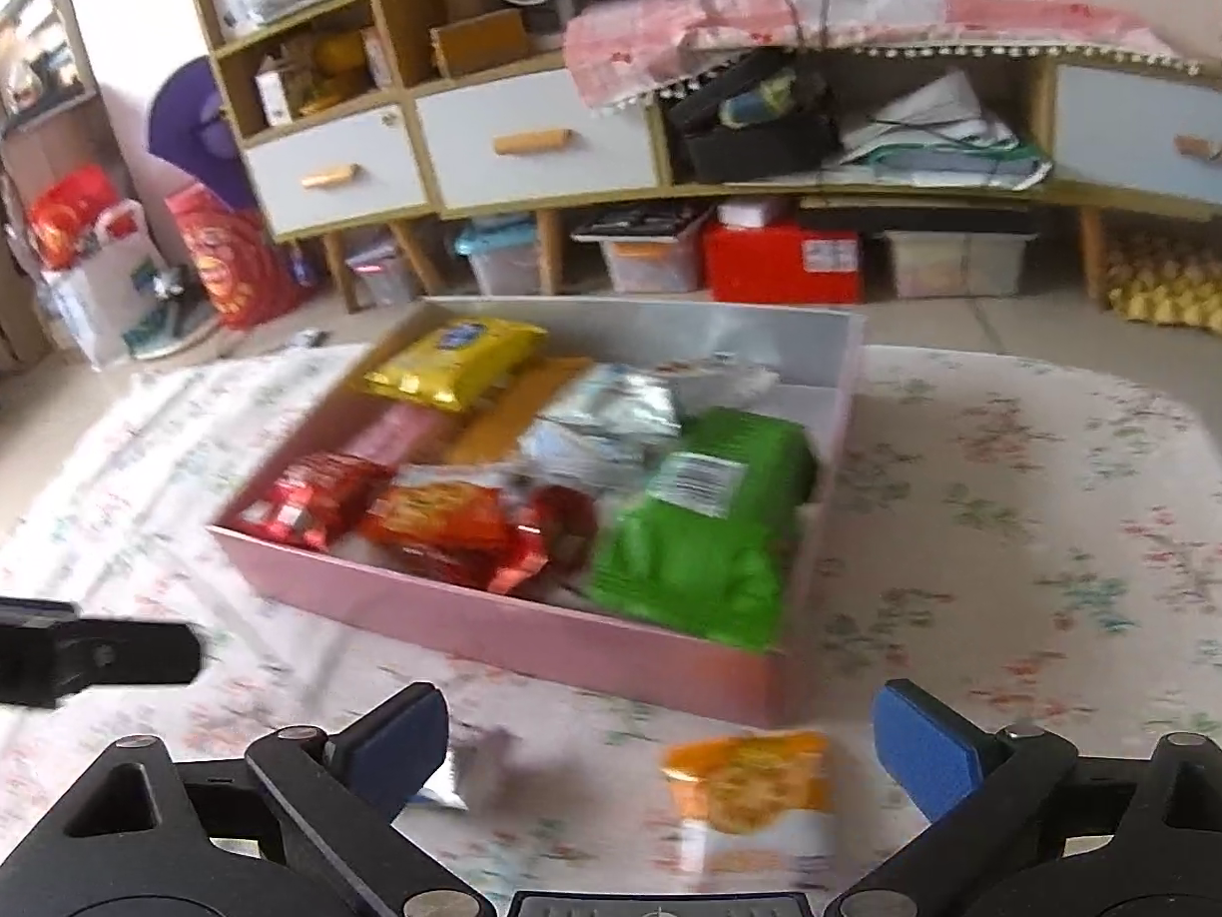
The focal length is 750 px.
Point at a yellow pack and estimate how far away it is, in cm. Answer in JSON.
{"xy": [457, 363], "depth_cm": 33.9}
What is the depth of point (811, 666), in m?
0.251
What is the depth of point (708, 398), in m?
0.298
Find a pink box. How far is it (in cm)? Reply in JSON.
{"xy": [562, 637], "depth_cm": 23.6}
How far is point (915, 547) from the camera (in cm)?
28.2
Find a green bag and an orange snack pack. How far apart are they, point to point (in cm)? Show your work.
Green bag: pixel (712, 522), depth: about 21.4 cm
Orange snack pack: pixel (752, 802), depth: about 20.4 cm
Offset across the image: about 8.2 cm
Depth offset = 21.4 - 20.4 = 1.0 cm
Distance = sqrt(offset across the image^2 + depth offset^2) = sqrt(8.2^2 + 1.0^2) = 8.3 cm
